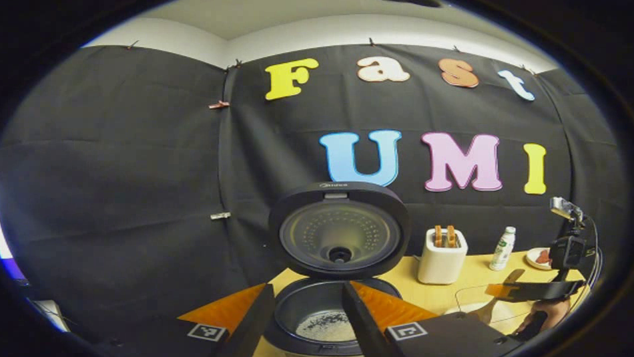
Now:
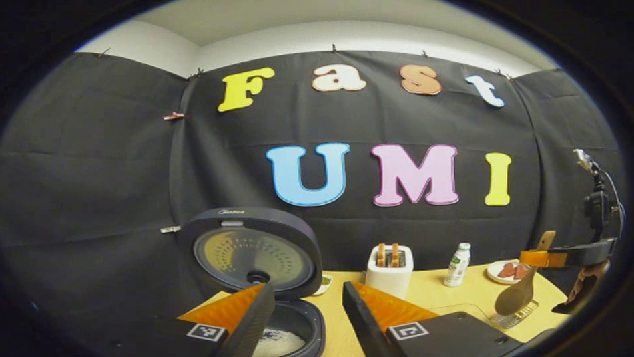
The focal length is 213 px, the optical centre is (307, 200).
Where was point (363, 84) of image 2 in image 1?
[407, 76]
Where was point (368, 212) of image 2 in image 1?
[420, 197]
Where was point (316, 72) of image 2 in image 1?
[360, 63]
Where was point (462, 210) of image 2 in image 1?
[505, 197]
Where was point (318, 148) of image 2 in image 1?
[370, 135]
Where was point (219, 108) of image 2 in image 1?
[266, 97]
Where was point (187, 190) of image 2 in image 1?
[236, 177]
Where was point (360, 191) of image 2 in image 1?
[411, 176]
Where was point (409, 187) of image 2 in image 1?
[457, 173]
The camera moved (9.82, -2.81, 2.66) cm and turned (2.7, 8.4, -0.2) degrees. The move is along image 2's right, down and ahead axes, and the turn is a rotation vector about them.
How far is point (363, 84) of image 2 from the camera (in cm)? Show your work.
In image 1: (407, 76)
Lens distortion: too large to triangulate
Estimated depth ≈ 73.5 cm
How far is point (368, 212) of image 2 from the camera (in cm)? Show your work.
In image 1: (420, 197)
Lens distortion: too large to triangulate
Estimated depth ≈ 82.3 cm
